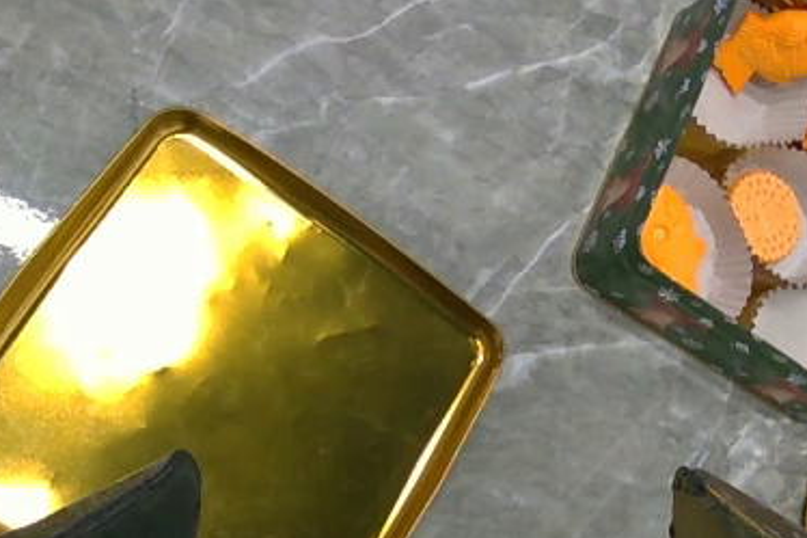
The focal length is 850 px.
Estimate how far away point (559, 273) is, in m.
0.402
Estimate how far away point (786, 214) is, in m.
0.436
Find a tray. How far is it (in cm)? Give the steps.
Pixel: (212, 312)
Edge pixels: (13, 279), (417, 520)
Apparent size = sqrt((417 - 13)^2 + (520 - 279)^2) = 470 px
True size ≈ 18.3 cm
Distance = focal length * true size / apparent size = 850 * 18.3 / 470 = 33.1 cm
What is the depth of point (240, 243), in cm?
34.3
